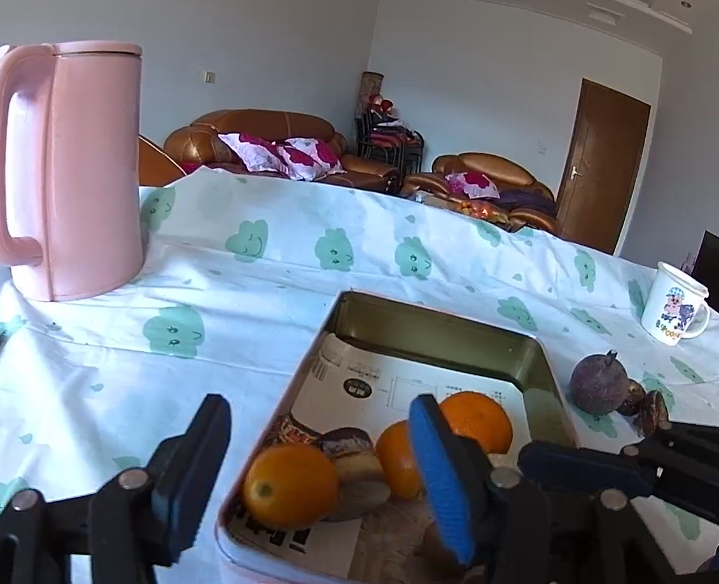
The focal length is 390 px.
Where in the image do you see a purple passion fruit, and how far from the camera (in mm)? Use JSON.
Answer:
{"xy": [599, 383], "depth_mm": 249}

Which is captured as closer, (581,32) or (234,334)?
(234,334)

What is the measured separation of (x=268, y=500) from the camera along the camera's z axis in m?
0.119

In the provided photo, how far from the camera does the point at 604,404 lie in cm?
24.6

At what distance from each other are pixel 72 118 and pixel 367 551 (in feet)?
1.094

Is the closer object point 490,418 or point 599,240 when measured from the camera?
point 490,418

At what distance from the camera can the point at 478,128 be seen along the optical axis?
4082 millimetres

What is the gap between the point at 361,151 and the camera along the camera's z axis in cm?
423.7

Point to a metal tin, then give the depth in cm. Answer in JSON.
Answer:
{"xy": [534, 366], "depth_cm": 25.6}

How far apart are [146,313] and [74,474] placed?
0.485 ft

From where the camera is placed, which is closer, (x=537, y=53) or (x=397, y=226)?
(x=397, y=226)

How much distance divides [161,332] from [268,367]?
0.081 m

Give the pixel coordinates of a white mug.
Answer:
[674,312]

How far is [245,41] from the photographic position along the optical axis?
2.596m

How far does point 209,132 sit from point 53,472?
265.5 centimetres

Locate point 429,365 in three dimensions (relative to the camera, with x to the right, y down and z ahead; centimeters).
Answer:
(5.2, 5.4, 28.2)

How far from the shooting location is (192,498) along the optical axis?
0.071m

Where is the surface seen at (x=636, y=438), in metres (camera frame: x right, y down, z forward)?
(0.231, 0.115, 0.243)

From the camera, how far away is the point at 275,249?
0.409 m

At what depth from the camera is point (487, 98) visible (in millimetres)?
3932

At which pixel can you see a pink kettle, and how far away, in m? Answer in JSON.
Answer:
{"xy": [66, 168], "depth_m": 0.223}
